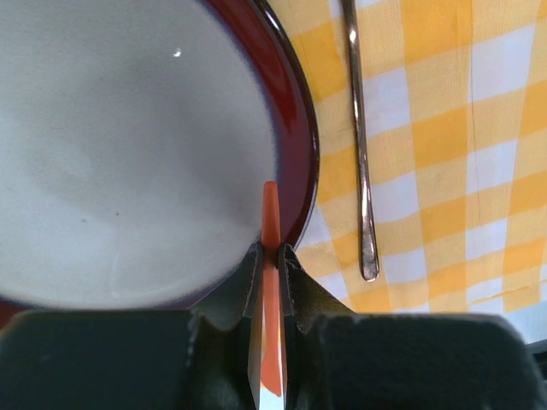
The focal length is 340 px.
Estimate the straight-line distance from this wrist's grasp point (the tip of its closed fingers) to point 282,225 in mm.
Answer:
14

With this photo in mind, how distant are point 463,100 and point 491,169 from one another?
0.045 m

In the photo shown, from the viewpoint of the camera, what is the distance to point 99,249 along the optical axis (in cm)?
16.3

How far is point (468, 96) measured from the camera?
0.145 m

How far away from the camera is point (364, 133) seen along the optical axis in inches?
5.87

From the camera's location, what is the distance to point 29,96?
0.393ft

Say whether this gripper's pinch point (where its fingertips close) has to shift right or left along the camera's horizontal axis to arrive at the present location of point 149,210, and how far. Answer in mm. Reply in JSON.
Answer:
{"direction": "left", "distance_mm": 56}

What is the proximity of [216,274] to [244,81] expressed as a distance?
10.1 cm

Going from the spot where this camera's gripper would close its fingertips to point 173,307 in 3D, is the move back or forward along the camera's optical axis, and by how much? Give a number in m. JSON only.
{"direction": "forward", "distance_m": 0.038}

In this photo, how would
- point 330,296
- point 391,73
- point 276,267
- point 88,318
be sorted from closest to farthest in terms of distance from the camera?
point 88,318 < point 330,296 < point 276,267 < point 391,73

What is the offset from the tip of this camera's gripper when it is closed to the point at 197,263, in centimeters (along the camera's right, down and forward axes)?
(-3.9, 1.1, 2.6)

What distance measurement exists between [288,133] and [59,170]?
96 mm

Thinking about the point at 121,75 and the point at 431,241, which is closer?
the point at 121,75

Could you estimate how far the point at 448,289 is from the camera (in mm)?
221

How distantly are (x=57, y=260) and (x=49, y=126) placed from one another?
7.1cm

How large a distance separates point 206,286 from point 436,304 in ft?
0.513

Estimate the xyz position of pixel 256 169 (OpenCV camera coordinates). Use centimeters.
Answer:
(-0.8, -1.8, 14.7)

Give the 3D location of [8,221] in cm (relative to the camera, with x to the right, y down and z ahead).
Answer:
(-12.0, 0.5, 14.8)

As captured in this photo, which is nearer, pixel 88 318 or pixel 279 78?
pixel 88 318

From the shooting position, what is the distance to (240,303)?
81 millimetres

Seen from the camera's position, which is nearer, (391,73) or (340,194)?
(391,73)

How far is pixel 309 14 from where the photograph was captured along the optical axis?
0.392 ft

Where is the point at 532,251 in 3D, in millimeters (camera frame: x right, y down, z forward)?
(162, 26, 209)

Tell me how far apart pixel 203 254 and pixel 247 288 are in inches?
3.36

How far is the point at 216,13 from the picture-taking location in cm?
10.9

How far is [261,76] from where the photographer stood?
4.85 inches

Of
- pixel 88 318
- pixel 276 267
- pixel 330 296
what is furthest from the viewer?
pixel 276 267
